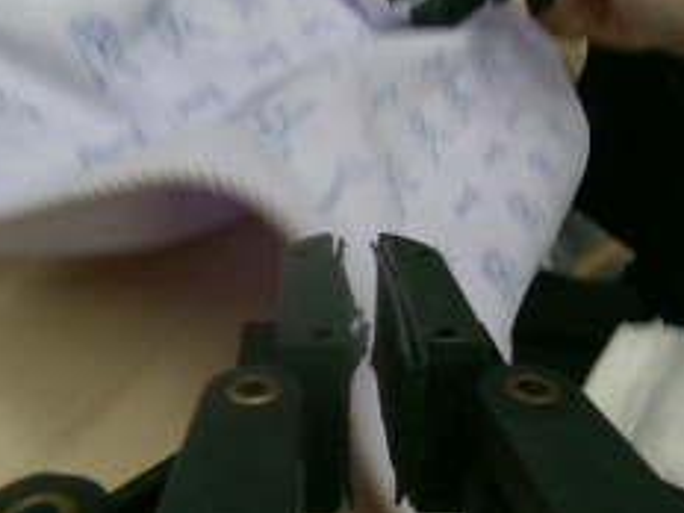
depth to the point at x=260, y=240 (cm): 22.3
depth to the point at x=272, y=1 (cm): 32.8
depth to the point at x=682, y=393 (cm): 33.3
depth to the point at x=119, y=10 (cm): 25.0
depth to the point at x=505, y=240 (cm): 28.5
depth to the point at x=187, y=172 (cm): 12.7
